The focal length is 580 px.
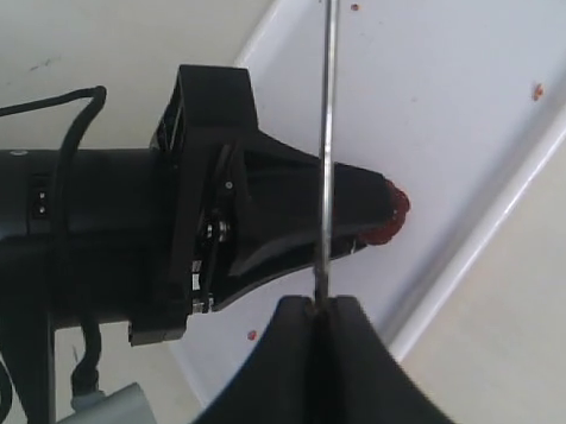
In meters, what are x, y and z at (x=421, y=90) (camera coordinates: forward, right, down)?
(0.258, 0.062, -0.055)

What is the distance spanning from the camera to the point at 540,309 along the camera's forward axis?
8.07 inches

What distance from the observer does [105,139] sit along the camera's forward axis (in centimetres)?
44.3

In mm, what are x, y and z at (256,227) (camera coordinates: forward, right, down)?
(196, -9, 5)

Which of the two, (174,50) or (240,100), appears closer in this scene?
(240,100)

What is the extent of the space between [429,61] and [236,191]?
12.3 cm

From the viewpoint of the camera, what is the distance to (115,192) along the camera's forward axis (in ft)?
0.623

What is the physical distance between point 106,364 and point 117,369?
0.040 feet

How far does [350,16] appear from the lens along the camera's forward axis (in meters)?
0.300

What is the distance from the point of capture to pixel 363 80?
0.927ft

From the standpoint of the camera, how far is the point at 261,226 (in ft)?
0.646

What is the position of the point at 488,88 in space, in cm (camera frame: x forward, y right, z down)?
(23.7, 8.5, -5.1)

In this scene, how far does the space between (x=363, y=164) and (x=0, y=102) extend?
0.466 meters

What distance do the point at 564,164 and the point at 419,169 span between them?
0.059m

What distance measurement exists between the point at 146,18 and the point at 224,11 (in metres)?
0.094

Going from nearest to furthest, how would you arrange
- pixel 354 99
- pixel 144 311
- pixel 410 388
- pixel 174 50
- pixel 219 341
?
pixel 410 388 → pixel 144 311 → pixel 354 99 → pixel 219 341 → pixel 174 50

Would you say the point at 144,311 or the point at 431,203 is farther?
the point at 431,203

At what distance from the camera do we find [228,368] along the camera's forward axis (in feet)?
0.976

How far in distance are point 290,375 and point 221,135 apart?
0.318ft

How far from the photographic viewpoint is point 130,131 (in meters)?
0.422

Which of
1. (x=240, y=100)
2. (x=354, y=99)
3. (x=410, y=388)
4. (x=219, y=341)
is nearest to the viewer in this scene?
(x=410, y=388)

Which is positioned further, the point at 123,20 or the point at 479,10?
the point at 123,20

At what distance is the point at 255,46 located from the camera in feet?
1.109
